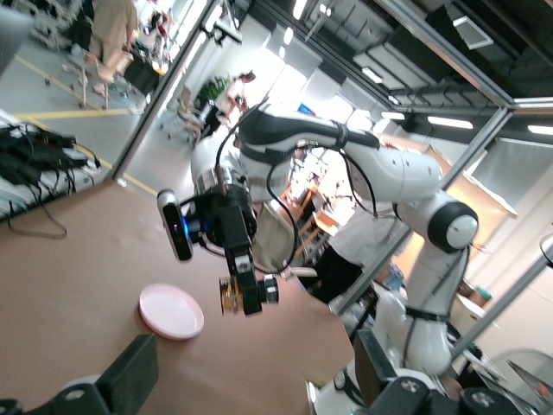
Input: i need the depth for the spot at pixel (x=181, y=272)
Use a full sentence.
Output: Seen from the camera, the spot at pixel (x=181, y=272) lies at a depth of 112.3 cm.
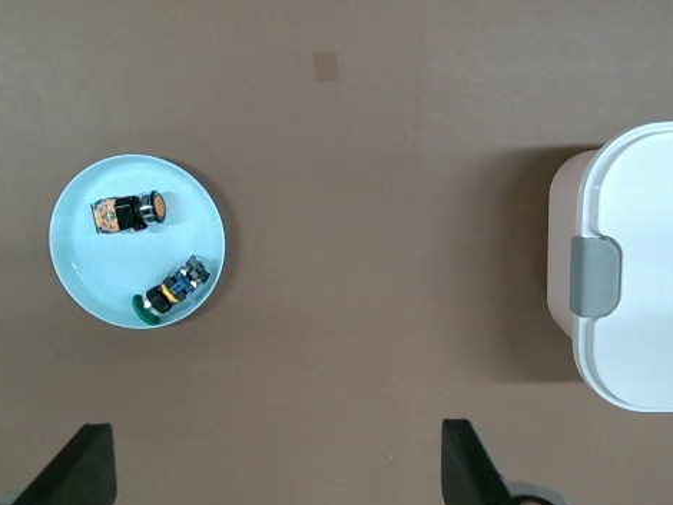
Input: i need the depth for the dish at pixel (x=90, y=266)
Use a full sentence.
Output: Seen from the camera, the dish at pixel (x=90, y=266) lies at a depth of 58.8 cm.
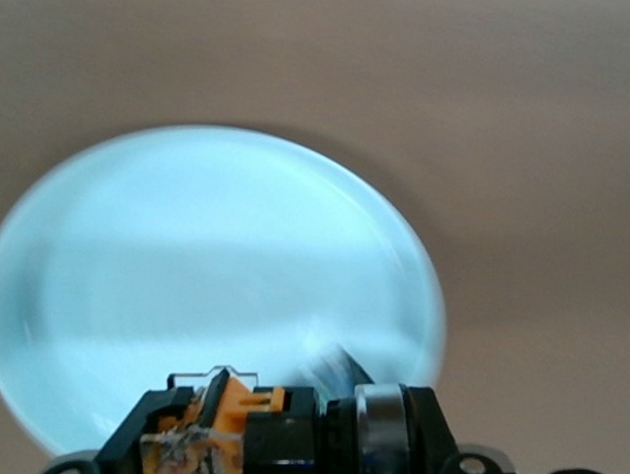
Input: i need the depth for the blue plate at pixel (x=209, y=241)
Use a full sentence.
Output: Seen from the camera, the blue plate at pixel (x=209, y=241) lies at a depth of 21.9 cm.
